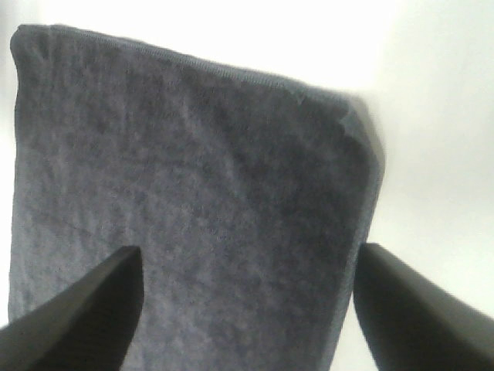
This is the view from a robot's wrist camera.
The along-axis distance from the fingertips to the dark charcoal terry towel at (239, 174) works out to 12.2 centimeters.
